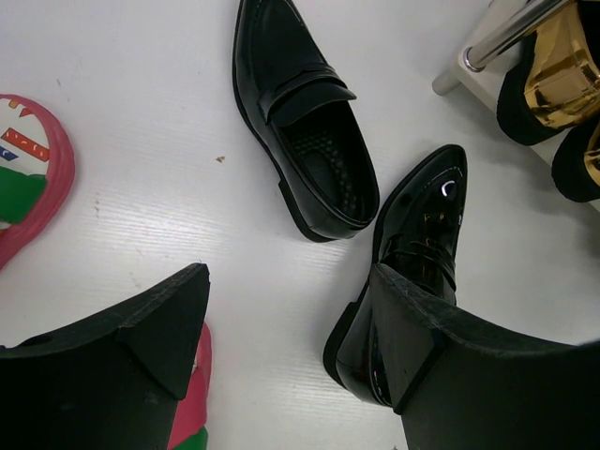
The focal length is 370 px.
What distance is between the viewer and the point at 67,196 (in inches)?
14.06

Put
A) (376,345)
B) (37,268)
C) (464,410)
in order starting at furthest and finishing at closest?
1. (37,268)
2. (376,345)
3. (464,410)

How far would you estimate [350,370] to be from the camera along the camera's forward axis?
34.1 centimetres

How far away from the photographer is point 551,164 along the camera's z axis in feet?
1.400

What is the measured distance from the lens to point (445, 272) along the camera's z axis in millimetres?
366

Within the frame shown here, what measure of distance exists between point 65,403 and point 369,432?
0.419 metres

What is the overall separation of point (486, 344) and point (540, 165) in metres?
0.535

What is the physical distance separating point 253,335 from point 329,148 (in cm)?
21.5

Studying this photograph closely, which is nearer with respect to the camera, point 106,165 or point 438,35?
point 106,165

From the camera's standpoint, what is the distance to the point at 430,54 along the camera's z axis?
0.472 meters

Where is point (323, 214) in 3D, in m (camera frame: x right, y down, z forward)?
(0.019, -0.014, 0.337)

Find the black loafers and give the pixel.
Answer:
(305, 122)

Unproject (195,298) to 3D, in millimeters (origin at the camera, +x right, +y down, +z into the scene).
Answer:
(-38, 24, 128)

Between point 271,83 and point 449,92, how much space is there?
0.837 feet

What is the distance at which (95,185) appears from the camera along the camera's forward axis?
365 millimetres

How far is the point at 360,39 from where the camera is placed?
44.9 cm

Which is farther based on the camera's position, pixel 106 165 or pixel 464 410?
pixel 106 165

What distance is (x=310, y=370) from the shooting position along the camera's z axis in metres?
0.402
